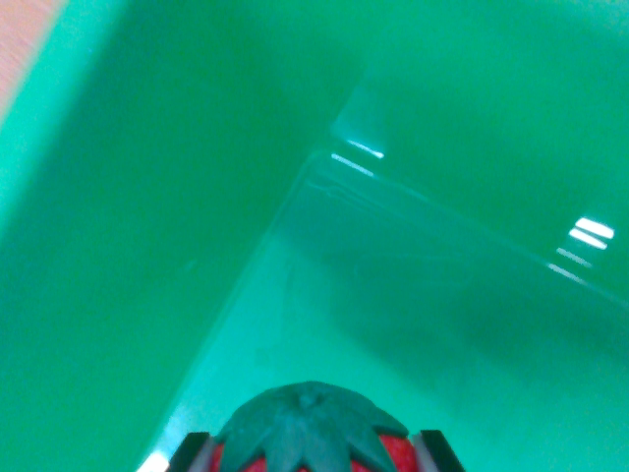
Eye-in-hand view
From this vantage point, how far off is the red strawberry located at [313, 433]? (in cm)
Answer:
11.7 cm
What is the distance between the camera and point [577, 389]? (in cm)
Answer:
22.4 cm
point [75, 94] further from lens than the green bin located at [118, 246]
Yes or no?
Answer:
no
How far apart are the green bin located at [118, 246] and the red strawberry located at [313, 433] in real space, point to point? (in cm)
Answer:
6.9 cm
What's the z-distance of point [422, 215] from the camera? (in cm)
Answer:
23.1 cm
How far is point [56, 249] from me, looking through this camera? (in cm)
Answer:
12.9 cm
